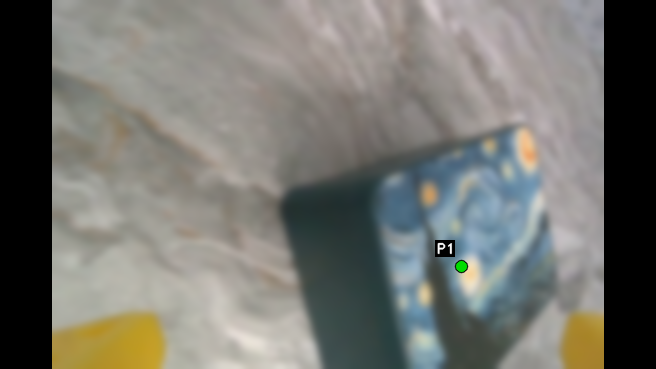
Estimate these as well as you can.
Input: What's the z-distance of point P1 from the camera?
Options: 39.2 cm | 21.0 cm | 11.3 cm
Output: 21.0 cm
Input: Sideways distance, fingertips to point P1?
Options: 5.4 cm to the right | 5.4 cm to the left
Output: 5.4 cm to the right
